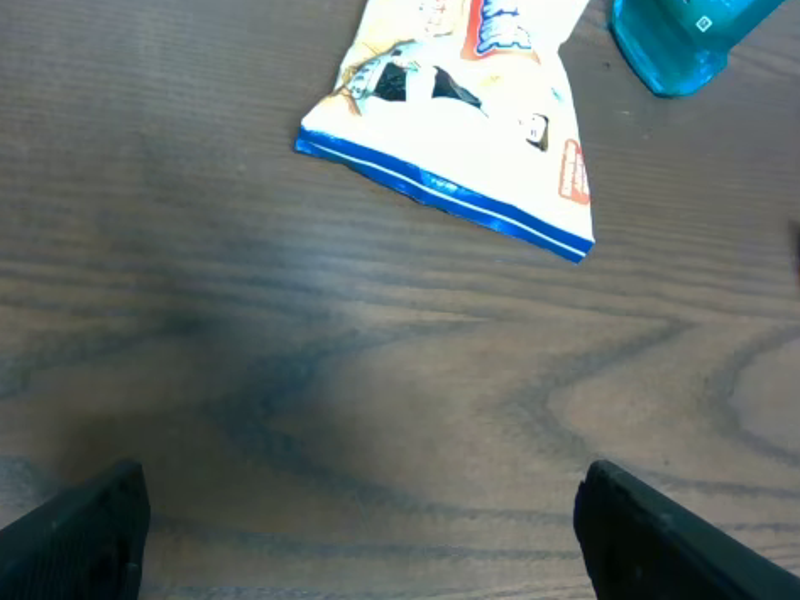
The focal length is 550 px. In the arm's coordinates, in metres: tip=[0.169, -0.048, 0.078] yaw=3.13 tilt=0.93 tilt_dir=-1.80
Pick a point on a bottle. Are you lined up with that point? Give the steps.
Bottle: at (677, 27)
Spot straight below the gripper: (273, 520)
Error right in the image ~ 0.199 m
Error up in the image ~ 0.256 m
Image right, in the arm's axes = (cos(yaw), sin(yaw)) = (cos(3.13), sin(3.13)) = (-1.000, 0.012)
Image up, in the arm's axes = (-sin(yaw), cos(yaw)) = (-0.012, -1.000)
Move = error right * image right + error up * image up = 0.199 * (-1.000, 0.012) + 0.256 * (-0.012, -1.000) = (-0.202, -0.254) m
New position = tip + move = (0.169, -0.048) + (-0.202, -0.254) = (-0.033, -0.302) m
Distance to move = sqrt((-0.202)**2 + (-0.254)**2) = 0.325 m
Lined up (within 0.02 m)? 0.325 >= 0.02, so no
